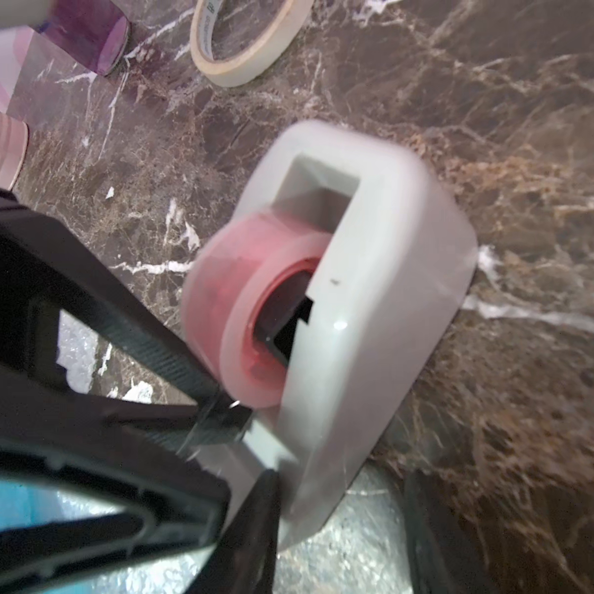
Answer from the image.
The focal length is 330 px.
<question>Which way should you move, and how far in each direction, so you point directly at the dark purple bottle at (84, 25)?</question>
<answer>Approximately 201 mm left and 149 mm up.</answer>
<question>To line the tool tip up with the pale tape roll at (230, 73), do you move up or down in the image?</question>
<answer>Up, in the camera frame.</answer>
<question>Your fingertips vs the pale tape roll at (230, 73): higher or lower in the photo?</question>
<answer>In the photo, the fingertips appear lower than the pale tape roll at (230, 73).</answer>
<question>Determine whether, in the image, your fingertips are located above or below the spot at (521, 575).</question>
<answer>The fingertips appear above the spot at (521, 575) in the image.</answer>
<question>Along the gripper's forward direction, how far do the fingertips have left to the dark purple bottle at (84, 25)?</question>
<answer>Something like 254 mm.</answer>
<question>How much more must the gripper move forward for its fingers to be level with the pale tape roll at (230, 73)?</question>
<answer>It's 149 mm.</answer>
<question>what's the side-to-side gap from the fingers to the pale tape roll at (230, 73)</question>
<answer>Just about 62 mm left.</answer>
